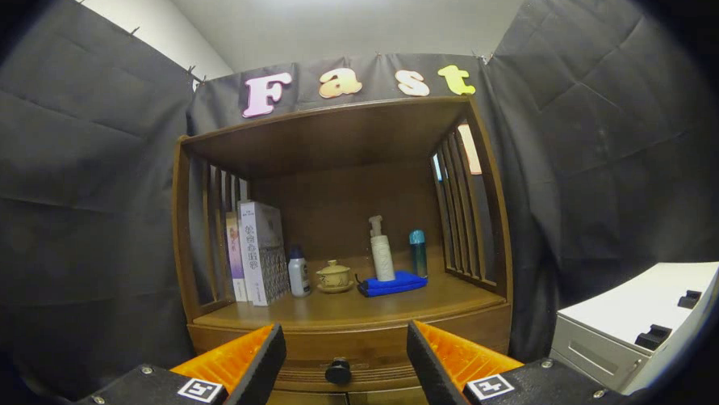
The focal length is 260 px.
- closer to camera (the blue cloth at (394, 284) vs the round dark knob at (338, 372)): the round dark knob
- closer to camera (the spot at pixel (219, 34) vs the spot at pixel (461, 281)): the spot at pixel (461, 281)
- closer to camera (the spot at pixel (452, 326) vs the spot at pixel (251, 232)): the spot at pixel (452, 326)
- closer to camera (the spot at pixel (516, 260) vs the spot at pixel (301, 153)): the spot at pixel (301, 153)
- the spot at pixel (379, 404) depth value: 29.6 cm
